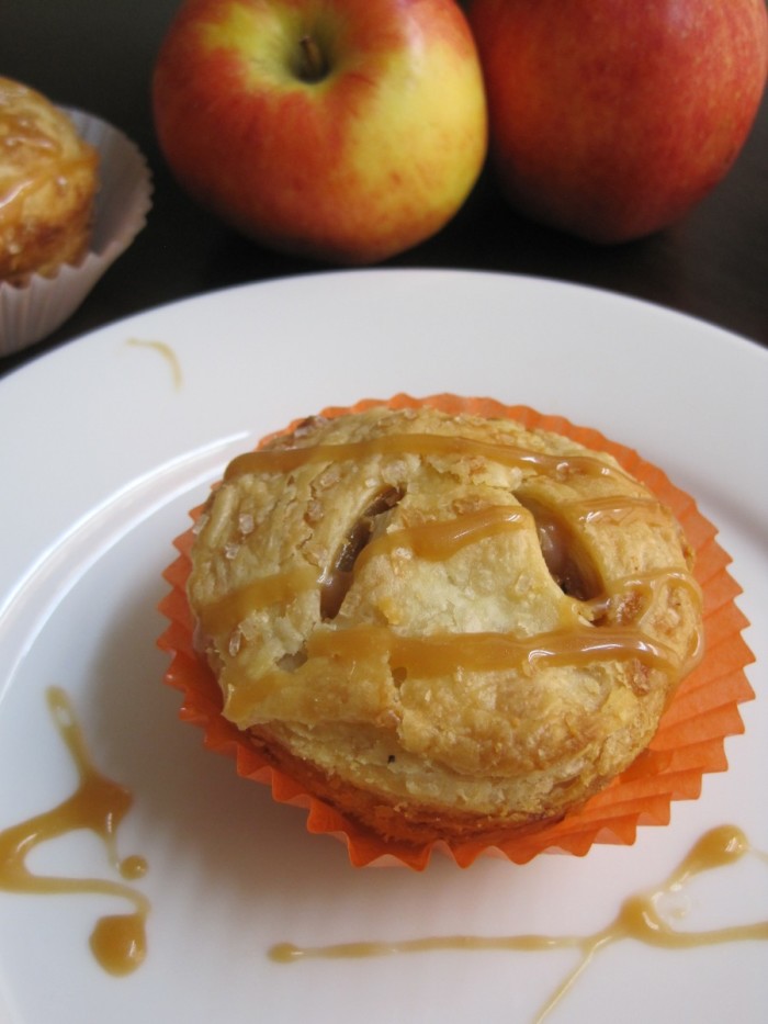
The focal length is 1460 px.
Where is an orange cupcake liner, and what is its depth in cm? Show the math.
Position in the image: (614, 802)
Edges: (180, 710), (746, 679)
Size in the image = sqrt((746 - 180)^2 + (710 - 679)^2) = 567 px
Actual size ≈ 8.0 cm
Depth = focal length * actual size / size in the image = 1460 * 8.0 / 567 = 20.6 cm
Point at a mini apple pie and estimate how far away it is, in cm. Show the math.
Position in the image: (442, 617)
Edges: (192, 569), (692, 665)
Size in the image = sqrt((692 - 192)^2 + (665 - 569)^2) = 509 px
Actual size ≈ 6.8 cm
Depth = focal length * actual size / size in the image = 1460 * 6.8 / 509 = 19.5 cm
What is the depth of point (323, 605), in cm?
19.5
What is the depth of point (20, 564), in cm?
23.0
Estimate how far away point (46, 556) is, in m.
0.233
